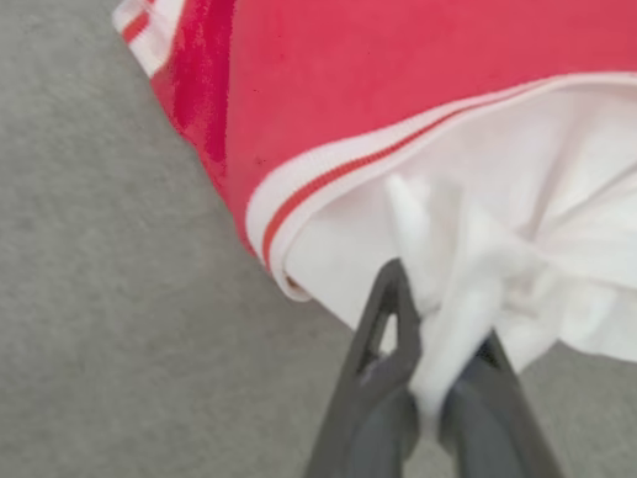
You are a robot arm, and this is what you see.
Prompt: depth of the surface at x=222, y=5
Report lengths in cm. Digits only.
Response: 17.8

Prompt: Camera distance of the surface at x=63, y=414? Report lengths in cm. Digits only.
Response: 17.7

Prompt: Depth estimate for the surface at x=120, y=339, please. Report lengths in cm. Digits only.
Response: 17.8

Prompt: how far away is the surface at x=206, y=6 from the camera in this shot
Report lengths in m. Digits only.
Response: 0.178

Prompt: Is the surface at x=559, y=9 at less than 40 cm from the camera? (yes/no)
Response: yes

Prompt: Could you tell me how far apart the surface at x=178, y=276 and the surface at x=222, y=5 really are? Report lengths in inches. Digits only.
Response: 3.1

